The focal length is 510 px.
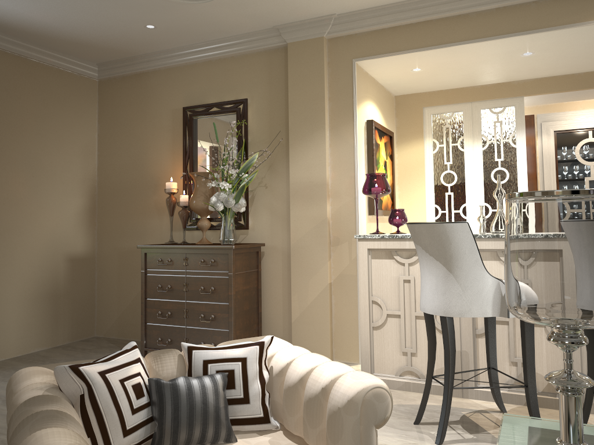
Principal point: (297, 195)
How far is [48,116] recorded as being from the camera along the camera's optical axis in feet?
13.5

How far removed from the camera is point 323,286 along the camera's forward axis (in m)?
3.52

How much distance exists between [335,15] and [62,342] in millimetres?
3314

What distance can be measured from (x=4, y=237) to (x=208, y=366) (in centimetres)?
295

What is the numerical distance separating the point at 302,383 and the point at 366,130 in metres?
2.55

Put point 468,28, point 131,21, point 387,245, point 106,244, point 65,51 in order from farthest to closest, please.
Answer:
1. point 106,244
2. point 65,51
3. point 131,21
4. point 468,28
5. point 387,245

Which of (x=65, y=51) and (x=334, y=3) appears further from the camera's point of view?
(x=65, y=51)

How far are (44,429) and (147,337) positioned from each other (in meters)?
2.81

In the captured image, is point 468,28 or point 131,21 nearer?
point 468,28

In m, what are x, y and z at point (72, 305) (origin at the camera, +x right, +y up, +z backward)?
(-1.86, -0.92, -4.26)

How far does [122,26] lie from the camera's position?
12.0ft

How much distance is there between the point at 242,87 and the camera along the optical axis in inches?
155

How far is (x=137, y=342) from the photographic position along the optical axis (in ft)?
13.8

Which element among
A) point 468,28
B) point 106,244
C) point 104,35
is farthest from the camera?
point 106,244

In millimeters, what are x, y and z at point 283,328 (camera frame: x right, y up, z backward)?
(-98, -964, -3695)

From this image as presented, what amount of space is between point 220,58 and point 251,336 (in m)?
2.14

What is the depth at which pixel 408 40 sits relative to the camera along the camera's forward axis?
341 centimetres

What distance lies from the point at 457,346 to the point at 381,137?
1.75m

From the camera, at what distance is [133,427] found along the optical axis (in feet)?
4.14

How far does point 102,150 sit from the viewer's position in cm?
453

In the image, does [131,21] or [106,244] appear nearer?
[131,21]

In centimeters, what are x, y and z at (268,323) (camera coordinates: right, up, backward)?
(-21, -94, -375)

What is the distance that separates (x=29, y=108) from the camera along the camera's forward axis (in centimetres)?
397
